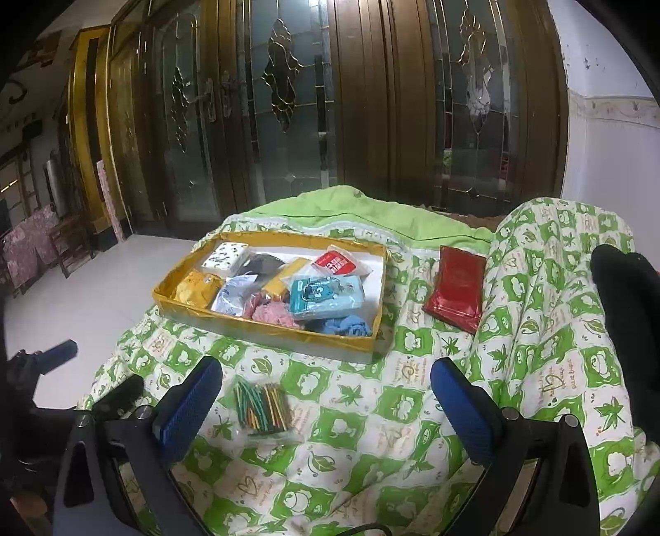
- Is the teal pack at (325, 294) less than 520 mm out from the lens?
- Yes
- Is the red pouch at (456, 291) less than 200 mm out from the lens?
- No
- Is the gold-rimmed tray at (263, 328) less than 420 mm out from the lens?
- Yes
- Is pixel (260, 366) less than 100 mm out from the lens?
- No
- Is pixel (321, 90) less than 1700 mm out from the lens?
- Yes
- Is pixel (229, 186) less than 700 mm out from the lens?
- No
